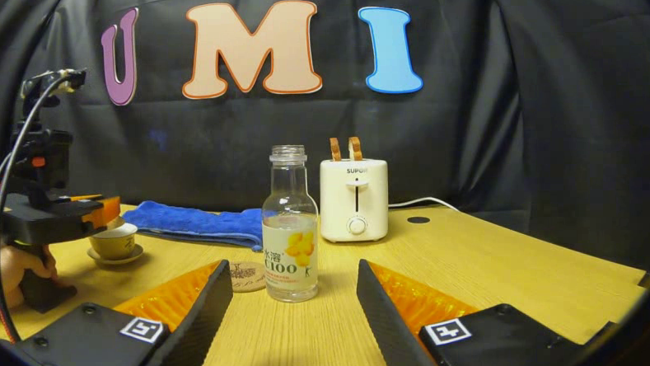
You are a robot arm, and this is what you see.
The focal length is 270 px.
- Tell me the distance between the camera and the yellow label at column 294, row 232.
- 276mm
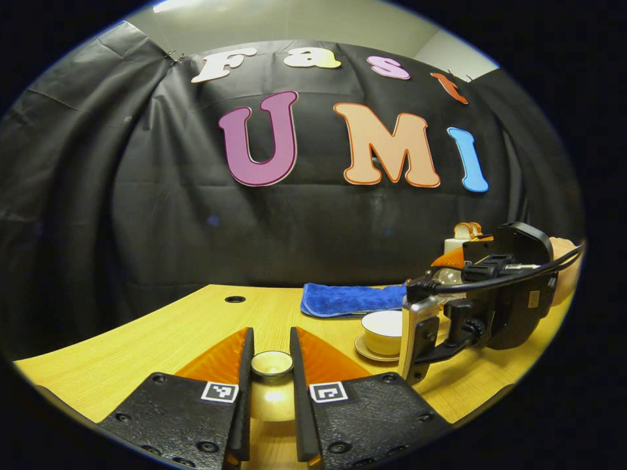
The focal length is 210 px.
- Tell me the distance between the camera and the teacup lid at column 272, row 365.
- 94mm
